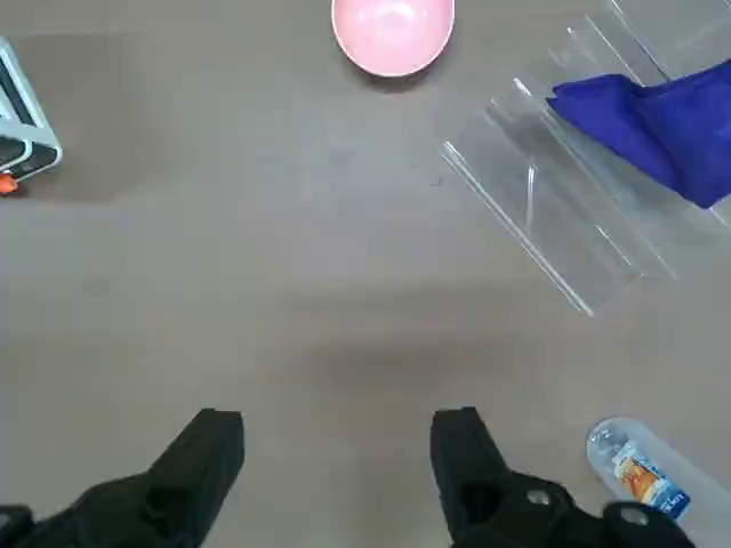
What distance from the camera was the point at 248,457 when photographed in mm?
615

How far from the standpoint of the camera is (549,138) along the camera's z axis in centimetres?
55.0

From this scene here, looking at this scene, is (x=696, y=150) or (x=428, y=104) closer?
(x=696, y=150)

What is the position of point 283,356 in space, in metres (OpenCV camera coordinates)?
(-0.114, 0.105, 0.594)

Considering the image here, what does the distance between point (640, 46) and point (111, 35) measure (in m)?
0.648

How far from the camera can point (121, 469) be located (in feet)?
2.034

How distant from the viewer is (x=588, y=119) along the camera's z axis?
44.5 centimetres

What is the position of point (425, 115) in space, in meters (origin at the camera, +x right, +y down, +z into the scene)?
(0.070, -0.203, 0.549)

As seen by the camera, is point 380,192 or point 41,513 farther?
point 41,513

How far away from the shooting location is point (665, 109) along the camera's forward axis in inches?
15.93

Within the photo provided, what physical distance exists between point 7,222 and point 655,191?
2.749 ft

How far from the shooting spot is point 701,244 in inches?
22.22

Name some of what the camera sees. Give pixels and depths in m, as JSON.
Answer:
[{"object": "table", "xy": [287, 287], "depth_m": 0.581}]

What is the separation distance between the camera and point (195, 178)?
564mm

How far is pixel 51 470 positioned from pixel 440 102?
73.4cm

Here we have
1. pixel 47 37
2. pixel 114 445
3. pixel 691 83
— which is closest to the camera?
pixel 691 83

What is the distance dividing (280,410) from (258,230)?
0.247 meters

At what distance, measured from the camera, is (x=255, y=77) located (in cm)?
54.5
